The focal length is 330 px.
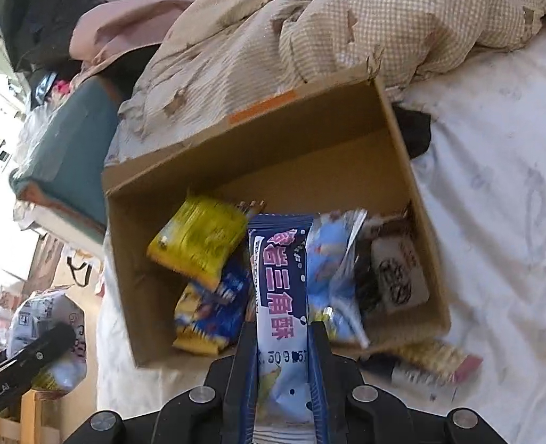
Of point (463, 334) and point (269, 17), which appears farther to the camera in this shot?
point (269, 17)

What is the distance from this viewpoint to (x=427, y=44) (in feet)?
1.11

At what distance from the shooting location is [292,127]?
27.1 centimetres

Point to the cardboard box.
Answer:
[419,225]

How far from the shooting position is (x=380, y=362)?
0.809ft

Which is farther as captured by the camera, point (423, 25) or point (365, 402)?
point (423, 25)

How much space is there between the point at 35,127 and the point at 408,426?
114.2 cm

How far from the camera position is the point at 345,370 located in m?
0.08

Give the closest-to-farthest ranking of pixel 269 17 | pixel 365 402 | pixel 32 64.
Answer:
1. pixel 365 402
2. pixel 269 17
3. pixel 32 64

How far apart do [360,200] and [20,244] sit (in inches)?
115.11

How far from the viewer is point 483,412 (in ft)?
0.60

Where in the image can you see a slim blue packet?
(279, 299)

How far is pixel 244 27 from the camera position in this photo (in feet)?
1.76

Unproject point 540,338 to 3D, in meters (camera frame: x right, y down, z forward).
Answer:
(0.209, 0.086, 0.181)

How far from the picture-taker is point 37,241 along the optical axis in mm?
2381

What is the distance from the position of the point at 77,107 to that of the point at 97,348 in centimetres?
57.6

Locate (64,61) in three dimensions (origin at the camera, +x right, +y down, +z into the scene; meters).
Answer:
(-0.665, -0.527, 0.805)

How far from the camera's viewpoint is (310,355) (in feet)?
0.32

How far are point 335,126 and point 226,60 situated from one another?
1.174 feet
